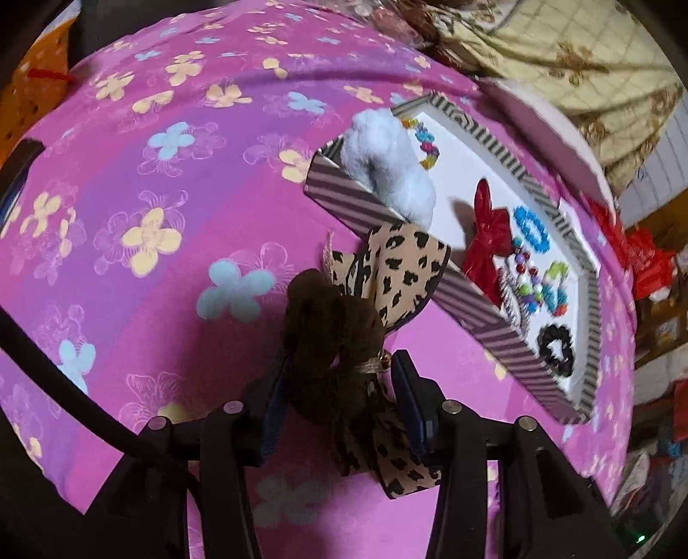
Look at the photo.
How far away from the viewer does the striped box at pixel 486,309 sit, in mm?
Roughly 141 mm
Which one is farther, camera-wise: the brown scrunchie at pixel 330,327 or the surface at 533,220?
The surface at 533,220
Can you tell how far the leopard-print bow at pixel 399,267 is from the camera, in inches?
Roughly 4.9 in
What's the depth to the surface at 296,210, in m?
Roughly 0.157 m
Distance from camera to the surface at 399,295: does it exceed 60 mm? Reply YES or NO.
YES
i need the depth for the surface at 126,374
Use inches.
Roughly 3.7 in
